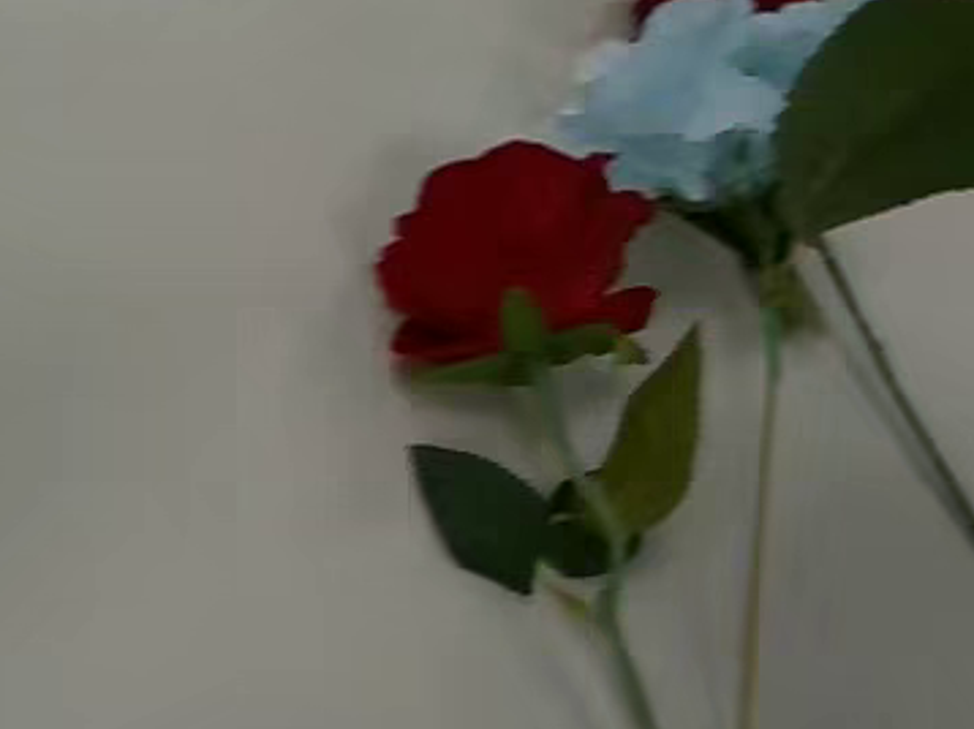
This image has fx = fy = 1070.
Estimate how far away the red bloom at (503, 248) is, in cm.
35.0
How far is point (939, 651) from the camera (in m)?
0.414
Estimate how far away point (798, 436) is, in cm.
43.0
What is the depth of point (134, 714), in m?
0.264
